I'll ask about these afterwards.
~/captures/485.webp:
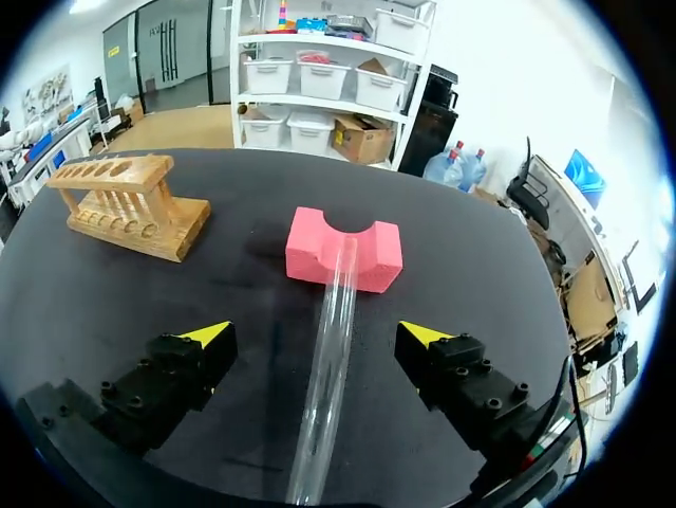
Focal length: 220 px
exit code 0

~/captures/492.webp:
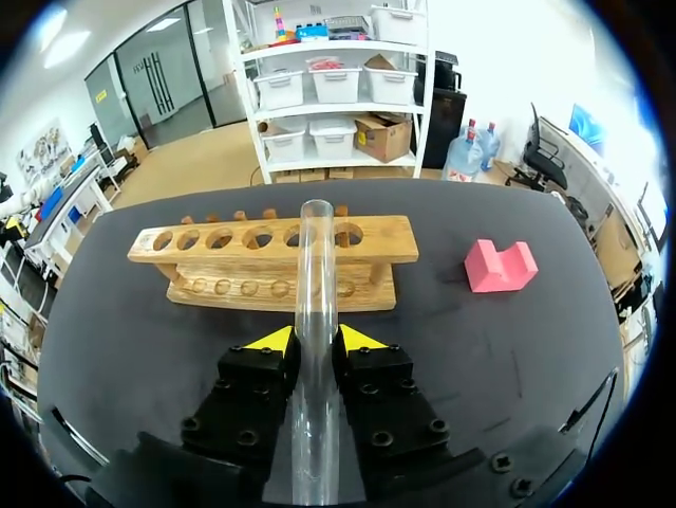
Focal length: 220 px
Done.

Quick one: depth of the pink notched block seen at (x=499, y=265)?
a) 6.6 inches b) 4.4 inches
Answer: a
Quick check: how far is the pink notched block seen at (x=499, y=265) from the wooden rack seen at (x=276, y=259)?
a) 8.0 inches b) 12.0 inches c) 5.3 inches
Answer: a
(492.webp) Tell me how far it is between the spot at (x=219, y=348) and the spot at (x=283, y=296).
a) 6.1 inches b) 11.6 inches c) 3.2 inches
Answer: c
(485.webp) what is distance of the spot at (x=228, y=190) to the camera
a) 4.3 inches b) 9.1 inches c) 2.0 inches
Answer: b
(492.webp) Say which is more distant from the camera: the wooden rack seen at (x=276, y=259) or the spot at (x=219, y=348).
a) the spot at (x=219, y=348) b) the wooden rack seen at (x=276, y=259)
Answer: a
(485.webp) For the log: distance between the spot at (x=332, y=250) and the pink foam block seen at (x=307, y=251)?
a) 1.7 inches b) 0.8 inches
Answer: b
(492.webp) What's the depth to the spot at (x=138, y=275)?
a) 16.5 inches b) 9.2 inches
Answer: b
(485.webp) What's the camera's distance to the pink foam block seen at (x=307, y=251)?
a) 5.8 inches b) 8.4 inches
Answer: a
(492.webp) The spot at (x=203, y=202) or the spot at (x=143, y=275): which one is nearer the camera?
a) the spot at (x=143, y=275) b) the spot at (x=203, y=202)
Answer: a
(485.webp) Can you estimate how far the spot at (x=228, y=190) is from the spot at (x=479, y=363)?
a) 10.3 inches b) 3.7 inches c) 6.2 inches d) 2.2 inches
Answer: a
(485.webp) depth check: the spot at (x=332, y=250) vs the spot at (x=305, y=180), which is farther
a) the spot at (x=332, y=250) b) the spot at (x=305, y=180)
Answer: b
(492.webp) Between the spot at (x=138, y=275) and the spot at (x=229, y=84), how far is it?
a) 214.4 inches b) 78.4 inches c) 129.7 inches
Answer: c
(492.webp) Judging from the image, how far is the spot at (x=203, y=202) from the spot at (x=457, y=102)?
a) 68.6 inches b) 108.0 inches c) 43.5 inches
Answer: a
